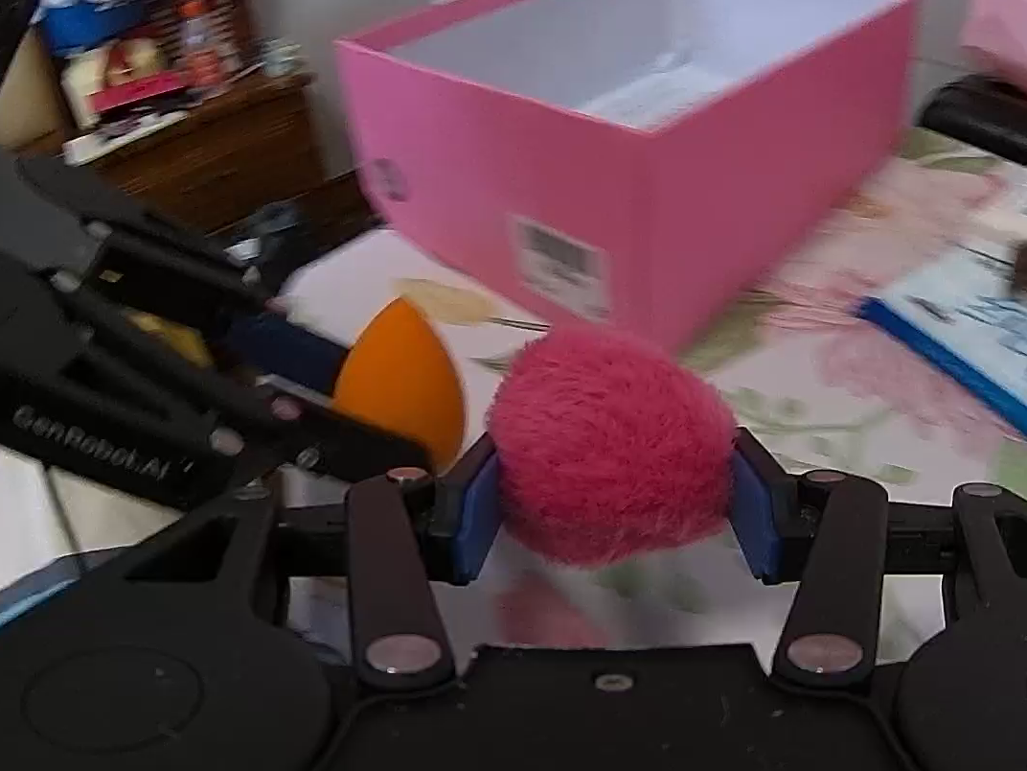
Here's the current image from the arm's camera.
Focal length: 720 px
**Question:** Do you know how wide the fluffy magenta pom-pom is? Use cm. Return JSON.
**Answer:** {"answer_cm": 5}

**Question:** The barcode label near (560, 267) or the orange sponge: which one is nearer the camera? Return JSON.
**Answer:** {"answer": "orange sponge"}

**Question:** Give me the depth of the fluffy magenta pom-pom. Use cm. Return JSON.
**Answer:** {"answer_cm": 13}

